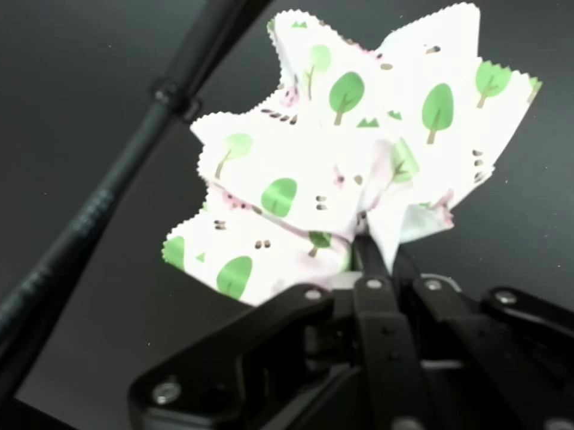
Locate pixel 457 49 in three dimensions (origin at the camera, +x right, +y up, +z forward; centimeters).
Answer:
(7.0, 6.7, 17.7)

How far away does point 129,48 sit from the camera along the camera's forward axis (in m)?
0.389

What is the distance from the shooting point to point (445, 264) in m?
0.386

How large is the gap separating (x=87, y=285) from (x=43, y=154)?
5.03 inches

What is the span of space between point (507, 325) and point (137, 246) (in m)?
0.357

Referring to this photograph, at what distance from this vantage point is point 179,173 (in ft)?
1.307

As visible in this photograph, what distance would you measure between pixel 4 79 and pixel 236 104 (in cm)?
21.2

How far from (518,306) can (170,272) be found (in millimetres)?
342

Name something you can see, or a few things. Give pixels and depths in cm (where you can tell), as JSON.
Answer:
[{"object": "tree-print cloth", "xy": [310, 150], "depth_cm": 17.6}, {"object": "black rod", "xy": [95, 203]}]

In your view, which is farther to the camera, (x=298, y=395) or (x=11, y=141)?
(x=11, y=141)

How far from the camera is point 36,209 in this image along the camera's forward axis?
41.8 centimetres

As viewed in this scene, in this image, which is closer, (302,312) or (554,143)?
(302,312)

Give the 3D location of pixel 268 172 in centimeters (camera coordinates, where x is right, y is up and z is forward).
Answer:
(-0.8, 1.7, 17.8)

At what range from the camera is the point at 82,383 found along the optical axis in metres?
0.436

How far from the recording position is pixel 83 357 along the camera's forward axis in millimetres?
432

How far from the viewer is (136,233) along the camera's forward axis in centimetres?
41.0

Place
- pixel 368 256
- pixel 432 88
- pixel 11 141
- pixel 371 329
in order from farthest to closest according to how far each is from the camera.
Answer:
pixel 11 141 > pixel 432 88 > pixel 368 256 > pixel 371 329

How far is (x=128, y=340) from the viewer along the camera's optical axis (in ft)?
1.392
